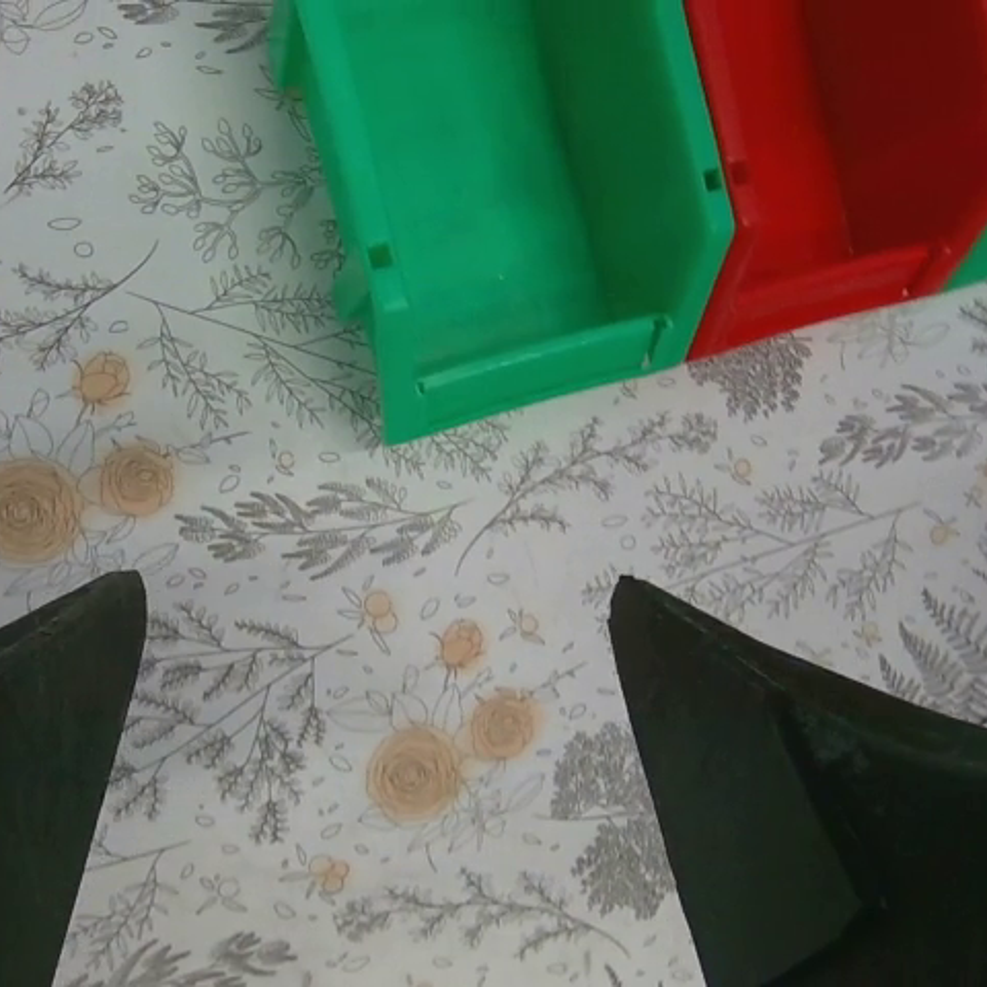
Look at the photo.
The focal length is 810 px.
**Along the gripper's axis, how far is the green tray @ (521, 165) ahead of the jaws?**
About 22.9cm along the axis.

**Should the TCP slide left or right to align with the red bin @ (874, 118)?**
Easy: right.

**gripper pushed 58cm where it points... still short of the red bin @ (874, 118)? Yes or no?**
no

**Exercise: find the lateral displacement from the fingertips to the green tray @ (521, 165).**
5.5cm to the right, more or less.

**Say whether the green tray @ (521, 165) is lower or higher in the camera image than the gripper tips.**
The green tray @ (521, 165) is higher in the camera image.

